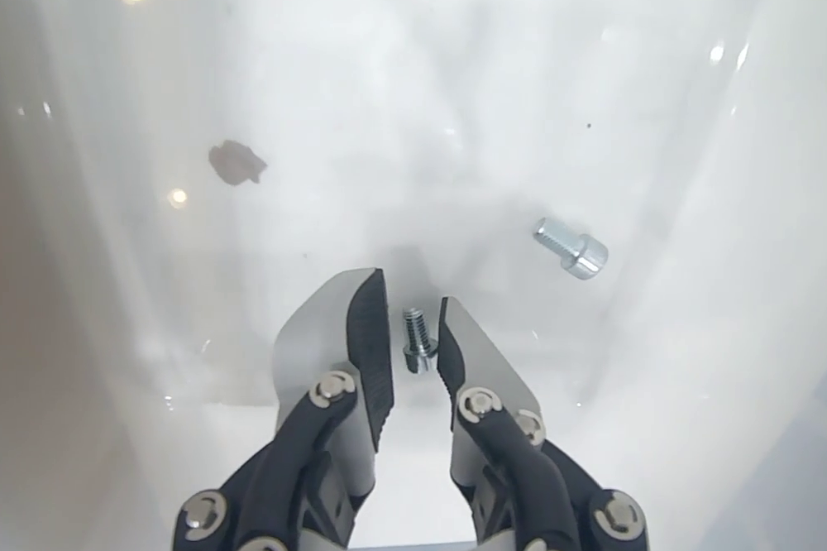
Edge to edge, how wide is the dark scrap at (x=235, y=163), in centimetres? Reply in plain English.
Around 1.4 centimetres across.
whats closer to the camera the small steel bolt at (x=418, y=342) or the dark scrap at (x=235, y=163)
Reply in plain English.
Pretty sure it's the dark scrap.
